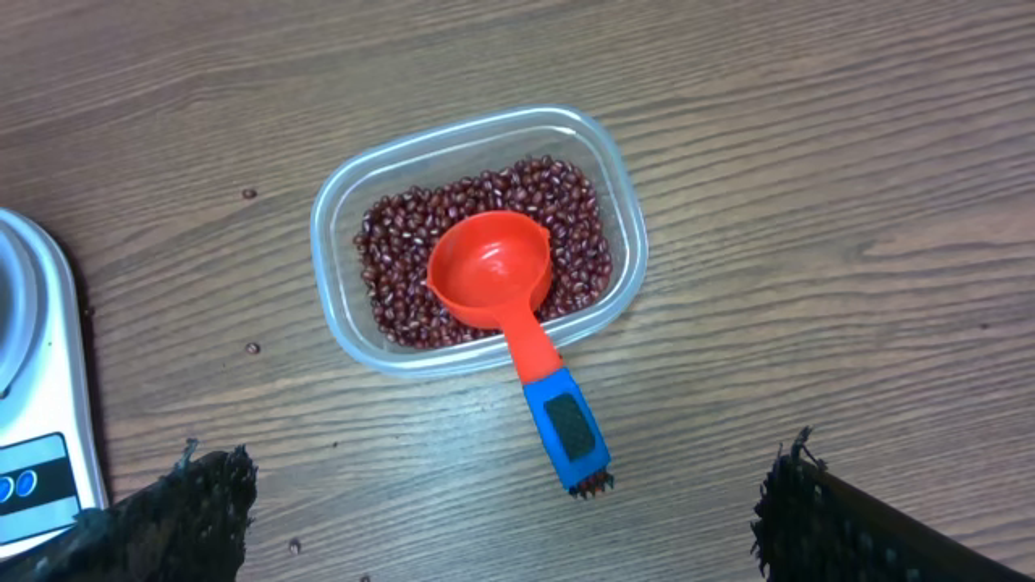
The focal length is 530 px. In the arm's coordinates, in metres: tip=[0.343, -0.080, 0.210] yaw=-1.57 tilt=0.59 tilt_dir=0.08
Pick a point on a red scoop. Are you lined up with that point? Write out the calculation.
Red scoop: pixel (490, 270)
Spot straight below the gripper: (529, 420)
Offset right in the picture ~ -0.024 m
Offset up in the picture ~ 0.076 m
Picture right, in the arm's axes = (cos(yaw), sin(yaw)) = (cos(-1.57), sin(-1.57)) = (0.001, -1.000)
Picture up, in the arm's axes = (-sin(yaw), cos(yaw)) = (1.000, 0.001)
Move = offset right * picture right + offset up * picture up = -0.024 * (0.001, -1.000) + 0.076 * (1.000, 0.001) = (0.076, 0.024) m
New position = tip + move = (0.343, -0.080) + (0.076, 0.024) = (0.419, -0.056) m
Distance to move = sqrt(0.076**2 + 0.024**2) = 0.080 m
Lined up (within 0.02 m)? 0.080 >= 0.02, so no
